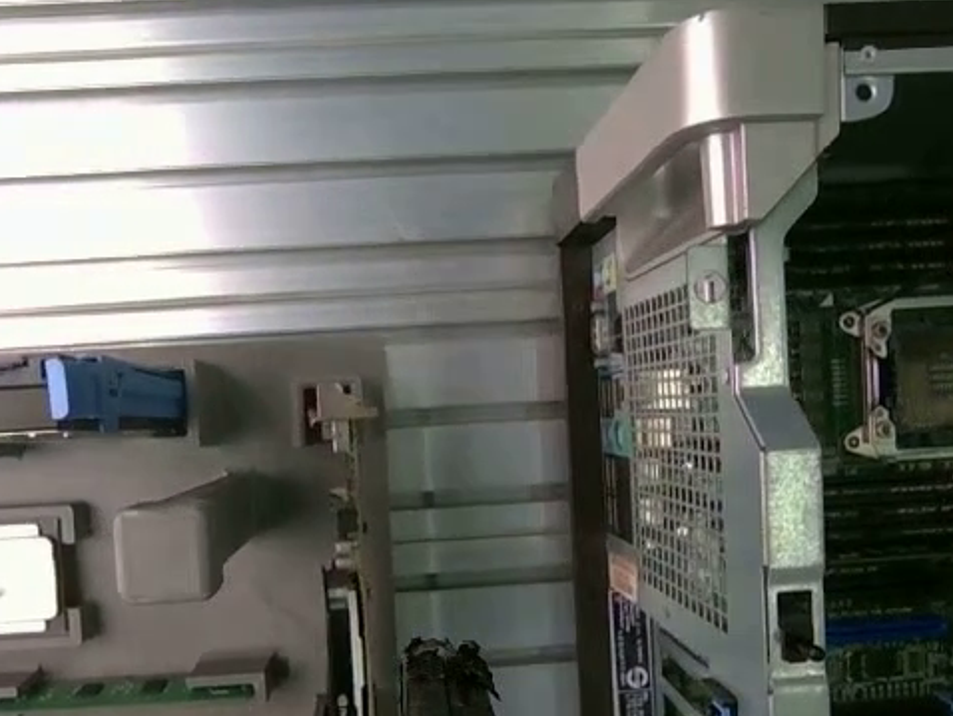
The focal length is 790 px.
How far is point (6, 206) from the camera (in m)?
0.370
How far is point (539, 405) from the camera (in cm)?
37.8
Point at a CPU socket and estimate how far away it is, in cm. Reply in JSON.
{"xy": [952, 387], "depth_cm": 36.3}
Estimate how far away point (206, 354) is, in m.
0.370
